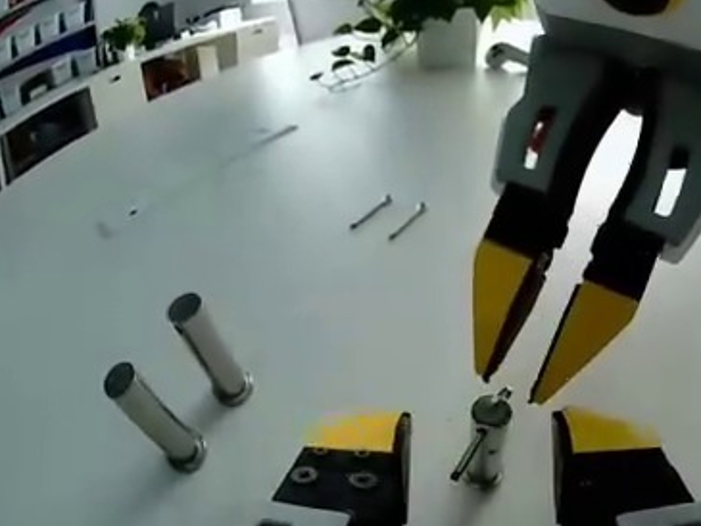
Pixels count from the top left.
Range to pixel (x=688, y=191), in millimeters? about 95 millimeters
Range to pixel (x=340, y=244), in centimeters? about 31.5 centimeters
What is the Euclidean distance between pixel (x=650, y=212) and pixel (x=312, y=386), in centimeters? about 18.5 centimeters
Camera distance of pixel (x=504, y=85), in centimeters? about 62.7 centimeters
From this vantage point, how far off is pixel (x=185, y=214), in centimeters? about 39.4 centimeters
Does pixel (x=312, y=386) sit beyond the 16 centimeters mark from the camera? yes
